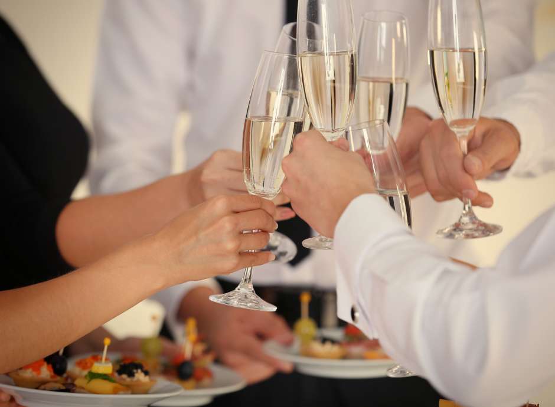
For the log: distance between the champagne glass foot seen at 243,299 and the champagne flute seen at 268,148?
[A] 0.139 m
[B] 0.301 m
A
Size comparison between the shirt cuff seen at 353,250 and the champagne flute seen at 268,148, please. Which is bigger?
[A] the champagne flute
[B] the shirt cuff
A
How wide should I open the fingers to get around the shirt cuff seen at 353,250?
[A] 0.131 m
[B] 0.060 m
B
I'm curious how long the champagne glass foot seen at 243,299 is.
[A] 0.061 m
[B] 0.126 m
A
